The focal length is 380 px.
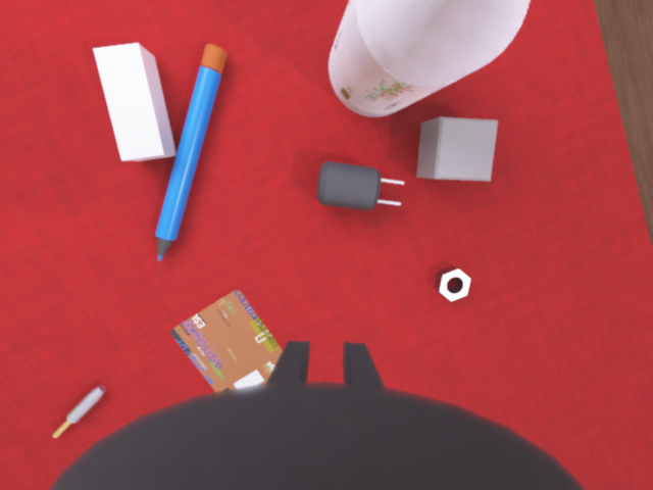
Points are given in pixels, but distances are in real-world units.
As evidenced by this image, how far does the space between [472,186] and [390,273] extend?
7.9 cm

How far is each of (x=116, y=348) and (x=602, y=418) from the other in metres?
0.362

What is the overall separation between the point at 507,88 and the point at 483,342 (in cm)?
17.2

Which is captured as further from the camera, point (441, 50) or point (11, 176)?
point (11, 176)

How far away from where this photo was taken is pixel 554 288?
273 mm

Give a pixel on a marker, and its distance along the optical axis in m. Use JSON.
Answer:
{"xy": [190, 146], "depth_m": 0.219}

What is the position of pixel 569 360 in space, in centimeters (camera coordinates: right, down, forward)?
(18.1, 8.6, 28.6)

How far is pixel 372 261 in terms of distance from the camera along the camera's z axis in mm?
256

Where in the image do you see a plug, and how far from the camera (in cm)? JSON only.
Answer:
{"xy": [350, 186], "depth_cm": 21.7}

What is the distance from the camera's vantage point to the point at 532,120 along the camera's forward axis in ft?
0.811

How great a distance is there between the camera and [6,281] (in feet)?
0.774

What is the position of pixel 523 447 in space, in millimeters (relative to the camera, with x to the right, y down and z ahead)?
(20, 21, 39)

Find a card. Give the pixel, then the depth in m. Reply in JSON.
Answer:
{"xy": [229, 344], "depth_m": 0.257}

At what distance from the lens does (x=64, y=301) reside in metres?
0.242

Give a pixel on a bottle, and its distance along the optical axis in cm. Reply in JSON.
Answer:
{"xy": [415, 48], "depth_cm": 12.2}

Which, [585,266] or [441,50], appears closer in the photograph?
[441,50]

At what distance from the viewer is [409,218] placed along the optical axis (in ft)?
0.828

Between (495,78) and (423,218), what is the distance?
9.7 cm

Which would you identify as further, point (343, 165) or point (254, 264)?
point (254, 264)

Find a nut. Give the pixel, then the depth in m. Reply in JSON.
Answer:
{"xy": [458, 288], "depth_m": 0.260}

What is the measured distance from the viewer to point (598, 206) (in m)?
0.264

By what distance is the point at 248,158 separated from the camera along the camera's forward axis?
0.235 metres

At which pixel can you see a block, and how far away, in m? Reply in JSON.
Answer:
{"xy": [456, 149], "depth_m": 0.213}
